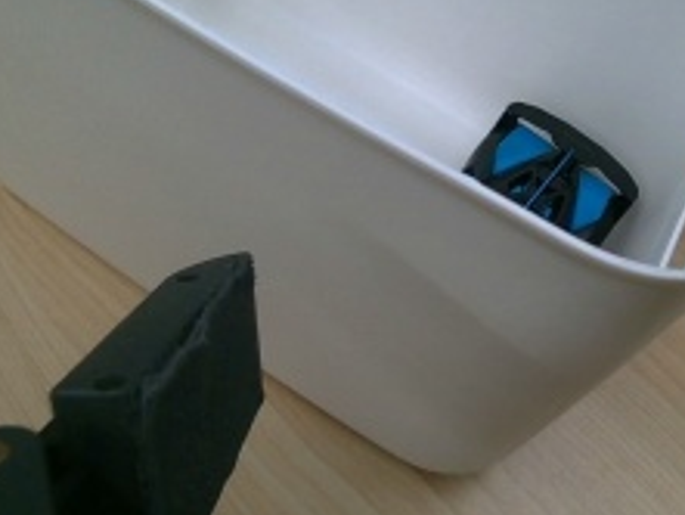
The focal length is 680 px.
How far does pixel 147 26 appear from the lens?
13.7cm

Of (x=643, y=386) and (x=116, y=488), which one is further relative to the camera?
(x=643, y=386)

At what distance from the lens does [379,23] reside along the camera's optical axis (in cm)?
31.9

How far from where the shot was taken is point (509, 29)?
0.927ft

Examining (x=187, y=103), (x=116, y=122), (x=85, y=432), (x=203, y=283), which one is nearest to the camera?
(x=85, y=432)

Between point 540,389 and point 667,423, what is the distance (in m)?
0.139

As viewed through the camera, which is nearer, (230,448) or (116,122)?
(230,448)

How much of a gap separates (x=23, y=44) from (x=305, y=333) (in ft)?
0.331

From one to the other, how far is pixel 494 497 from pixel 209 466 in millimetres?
179

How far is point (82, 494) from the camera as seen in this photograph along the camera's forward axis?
0.067 metres

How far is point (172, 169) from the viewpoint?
6.80 inches

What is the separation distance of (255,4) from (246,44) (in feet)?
0.090

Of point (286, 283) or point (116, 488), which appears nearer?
point (116, 488)

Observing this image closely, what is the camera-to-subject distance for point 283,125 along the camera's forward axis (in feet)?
0.435

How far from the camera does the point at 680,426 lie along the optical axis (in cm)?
25.6

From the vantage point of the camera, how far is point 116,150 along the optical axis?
18.4cm

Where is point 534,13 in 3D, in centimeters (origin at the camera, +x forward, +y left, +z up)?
(27.2, -8.1, 10.2)

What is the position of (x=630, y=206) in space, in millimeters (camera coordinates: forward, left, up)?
(274, -123, 22)

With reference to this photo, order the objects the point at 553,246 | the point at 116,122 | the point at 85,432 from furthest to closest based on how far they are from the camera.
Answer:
the point at 116,122 → the point at 553,246 → the point at 85,432

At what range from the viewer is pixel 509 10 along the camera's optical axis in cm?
27.7

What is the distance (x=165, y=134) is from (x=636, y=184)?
20.1 cm

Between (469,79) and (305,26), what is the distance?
0.087 meters

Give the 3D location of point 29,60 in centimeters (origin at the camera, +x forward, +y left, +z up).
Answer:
(17.6, 7.6, 4.8)
